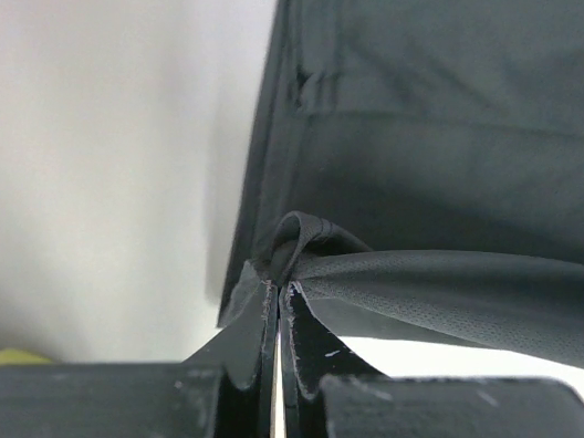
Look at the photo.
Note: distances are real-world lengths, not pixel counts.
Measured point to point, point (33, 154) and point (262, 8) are one hundred twenty-six millimetres apart.
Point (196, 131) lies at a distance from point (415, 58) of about one hundred three millimetres.
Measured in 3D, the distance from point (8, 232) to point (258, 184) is one hundred thirty-one millimetres.
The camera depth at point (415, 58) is one hundred ninety-four millimetres.
